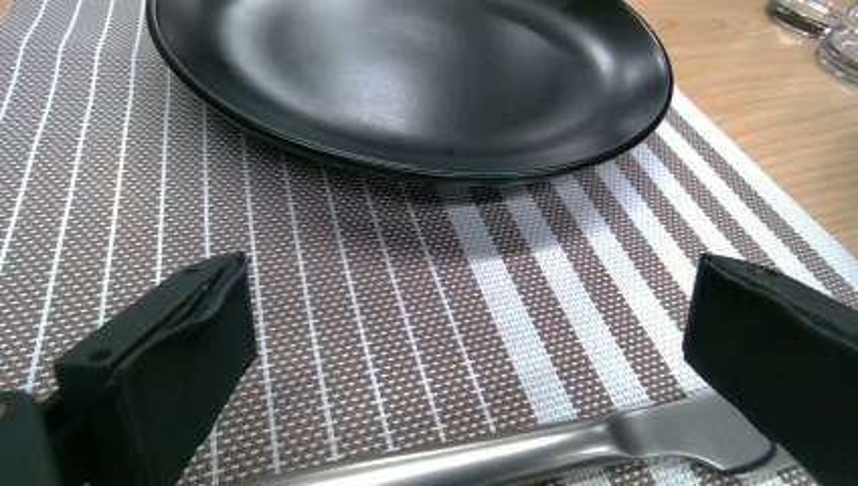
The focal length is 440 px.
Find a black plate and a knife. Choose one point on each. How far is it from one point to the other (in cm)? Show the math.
Black plate: pixel (405, 82), depth ≈ 18.9 cm
Knife: pixel (527, 460), depth ≈ 10.4 cm
Difference in the image plane ≈ 12.6 cm
Depth difference = 18.9 - 10.4 = 8.5 cm
Distance = √(difference in the image plane² + depth difference²) = √(12.6² + 8.5²) = 15.2 cm
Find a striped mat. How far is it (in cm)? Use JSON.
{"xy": [355, 294], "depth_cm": 12.7}
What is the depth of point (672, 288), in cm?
14.6
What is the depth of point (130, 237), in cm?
12.8
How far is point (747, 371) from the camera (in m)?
0.075
